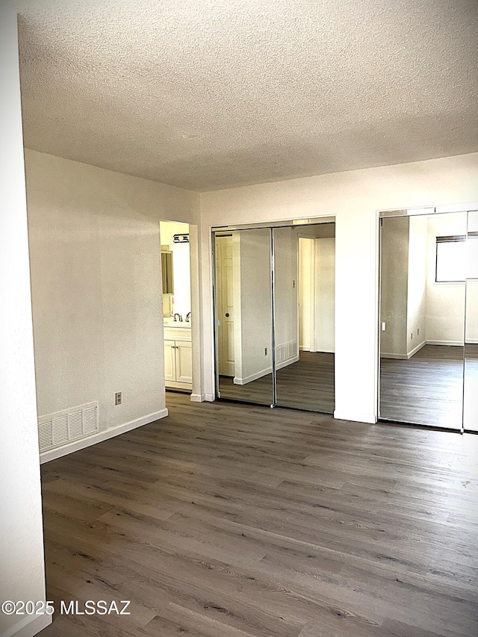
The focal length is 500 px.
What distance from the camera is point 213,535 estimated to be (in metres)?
3.00

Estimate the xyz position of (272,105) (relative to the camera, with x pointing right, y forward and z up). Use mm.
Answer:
(204, 3068, 1309)

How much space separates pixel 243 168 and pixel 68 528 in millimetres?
3413

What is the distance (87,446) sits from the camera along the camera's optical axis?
4613 millimetres

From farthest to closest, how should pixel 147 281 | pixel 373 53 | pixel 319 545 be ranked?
pixel 147 281 → pixel 319 545 → pixel 373 53

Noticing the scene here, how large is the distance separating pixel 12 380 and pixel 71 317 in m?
2.45

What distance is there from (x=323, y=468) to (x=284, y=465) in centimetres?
31

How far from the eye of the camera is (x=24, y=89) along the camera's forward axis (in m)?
2.73

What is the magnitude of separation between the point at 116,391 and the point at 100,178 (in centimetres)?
206

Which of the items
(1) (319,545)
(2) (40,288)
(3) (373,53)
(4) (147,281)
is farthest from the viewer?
(4) (147,281)

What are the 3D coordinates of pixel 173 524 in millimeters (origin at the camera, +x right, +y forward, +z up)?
(-411, 3135, -1295)

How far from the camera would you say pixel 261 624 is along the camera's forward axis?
223 centimetres

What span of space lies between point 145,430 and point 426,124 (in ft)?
12.3

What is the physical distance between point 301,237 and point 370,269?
3.05ft

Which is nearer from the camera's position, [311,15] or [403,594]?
[311,15]

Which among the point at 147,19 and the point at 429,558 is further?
the point at 429,558

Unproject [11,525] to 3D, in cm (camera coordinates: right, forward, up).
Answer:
(-94, 206, -86)

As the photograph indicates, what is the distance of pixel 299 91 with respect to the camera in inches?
112

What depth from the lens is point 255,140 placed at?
12.6 ft

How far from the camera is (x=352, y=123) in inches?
136

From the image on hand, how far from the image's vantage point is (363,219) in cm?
503

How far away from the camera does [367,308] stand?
507 centimetres

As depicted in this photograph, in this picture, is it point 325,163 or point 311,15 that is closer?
point 311,15
